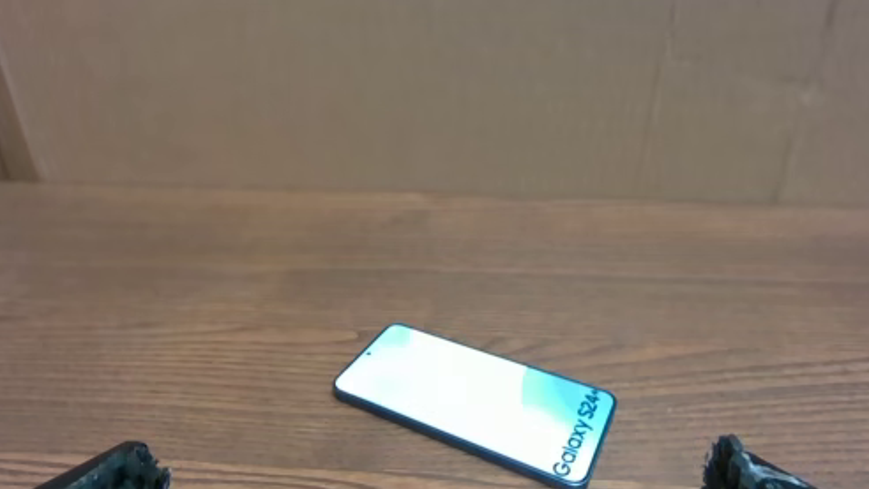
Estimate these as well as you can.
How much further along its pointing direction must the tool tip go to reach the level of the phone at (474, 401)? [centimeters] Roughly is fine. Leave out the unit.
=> 20
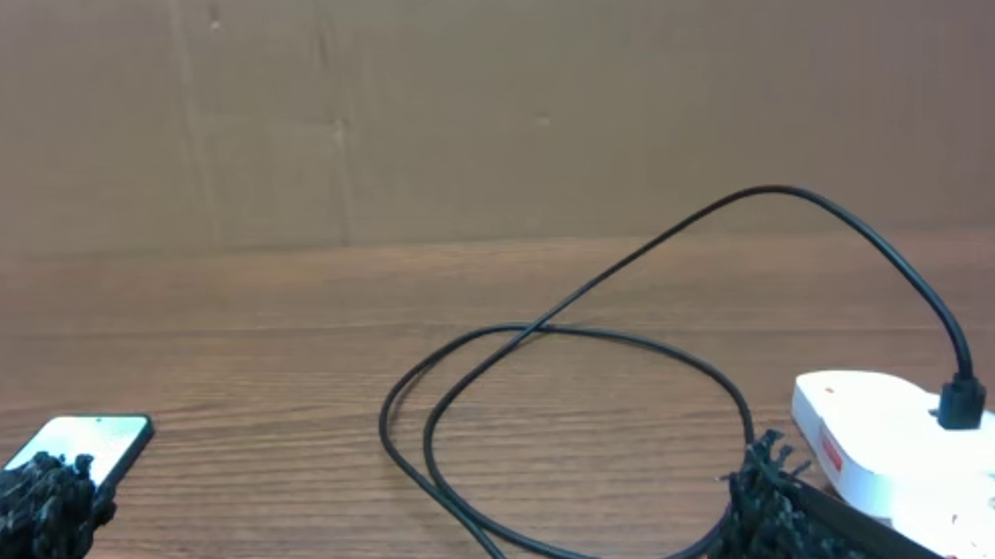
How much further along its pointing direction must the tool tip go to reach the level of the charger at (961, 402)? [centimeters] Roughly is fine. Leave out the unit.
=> 15
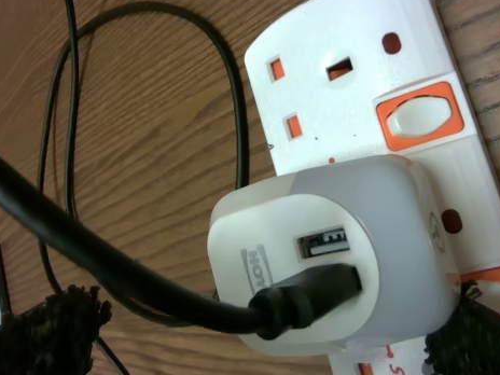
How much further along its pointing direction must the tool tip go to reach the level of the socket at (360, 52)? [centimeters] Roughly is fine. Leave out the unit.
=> 4
